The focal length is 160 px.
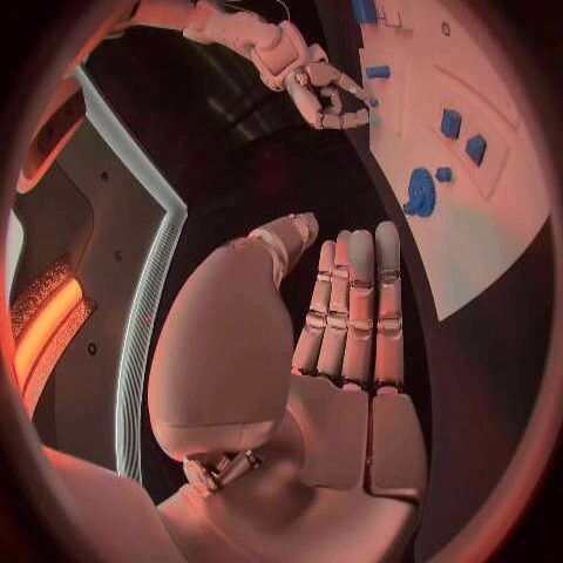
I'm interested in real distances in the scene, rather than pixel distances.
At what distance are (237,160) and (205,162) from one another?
1.124 feet

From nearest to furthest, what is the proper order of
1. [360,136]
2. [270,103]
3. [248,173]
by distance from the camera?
1. [360,136]
2. [270,103]
3. [248,173]

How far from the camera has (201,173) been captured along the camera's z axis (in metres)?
1.31

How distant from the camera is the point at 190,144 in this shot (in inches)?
43.88

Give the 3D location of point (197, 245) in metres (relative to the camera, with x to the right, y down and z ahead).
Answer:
(-0.727, -0.247, 1.214)

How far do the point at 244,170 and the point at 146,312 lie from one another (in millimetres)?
1350

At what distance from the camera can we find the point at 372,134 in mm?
288

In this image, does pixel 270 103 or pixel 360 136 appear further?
pixel 270 103

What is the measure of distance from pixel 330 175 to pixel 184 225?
4.860 feet

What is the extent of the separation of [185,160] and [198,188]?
28.1 cm

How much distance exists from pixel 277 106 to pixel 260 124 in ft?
0.57

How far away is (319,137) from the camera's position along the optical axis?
3.098ft

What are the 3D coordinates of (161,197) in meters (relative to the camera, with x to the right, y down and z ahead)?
(-1.314, -0.728, 1.314)

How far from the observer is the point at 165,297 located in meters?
1.22

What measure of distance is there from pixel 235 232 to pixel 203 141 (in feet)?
2.70

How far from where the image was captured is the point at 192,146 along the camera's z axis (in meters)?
1.12

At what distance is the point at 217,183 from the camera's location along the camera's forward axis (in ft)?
4.49

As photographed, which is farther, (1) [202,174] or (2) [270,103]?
(1) [202,174]

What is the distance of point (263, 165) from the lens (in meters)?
1.15

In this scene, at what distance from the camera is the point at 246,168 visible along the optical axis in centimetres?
122.3

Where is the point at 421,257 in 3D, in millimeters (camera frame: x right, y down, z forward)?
(244, -35, 215)

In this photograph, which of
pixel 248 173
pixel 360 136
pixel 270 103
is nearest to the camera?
pixel 360 136
